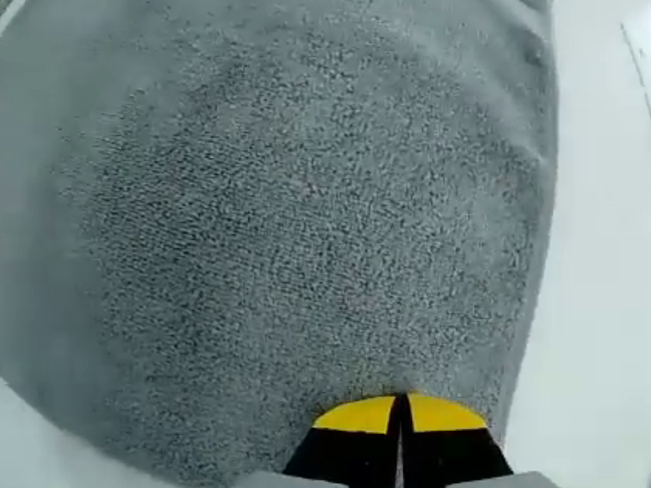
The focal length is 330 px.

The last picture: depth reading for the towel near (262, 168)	4 inches
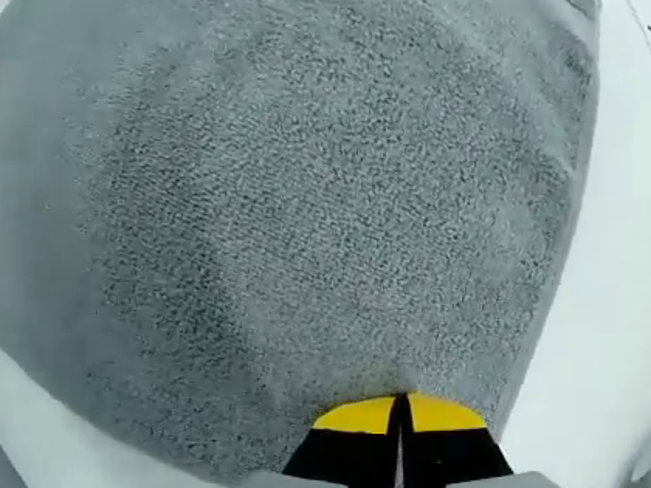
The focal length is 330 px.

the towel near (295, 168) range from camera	4 inches
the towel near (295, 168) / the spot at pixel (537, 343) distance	5 inches
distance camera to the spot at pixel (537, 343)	5 inches
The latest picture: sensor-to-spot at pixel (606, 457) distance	5 inches
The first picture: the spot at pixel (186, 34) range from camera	4 inches
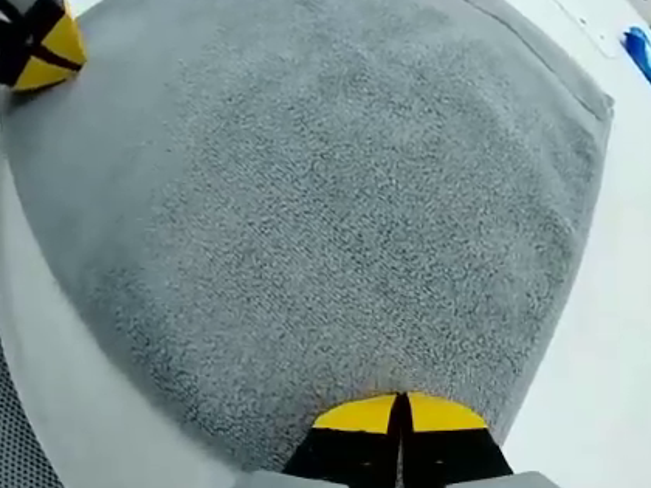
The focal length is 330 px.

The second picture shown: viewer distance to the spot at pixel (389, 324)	4 inches
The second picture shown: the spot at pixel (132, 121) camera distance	4 inches
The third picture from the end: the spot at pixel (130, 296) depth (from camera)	4 inches
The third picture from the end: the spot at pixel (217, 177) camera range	4 inches
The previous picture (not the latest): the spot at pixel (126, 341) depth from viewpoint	4 inches
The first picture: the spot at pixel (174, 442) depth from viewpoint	4 inches
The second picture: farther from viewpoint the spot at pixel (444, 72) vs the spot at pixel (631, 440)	the spot at pixel (631, 440)
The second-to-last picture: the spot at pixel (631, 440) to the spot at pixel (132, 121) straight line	15 inches
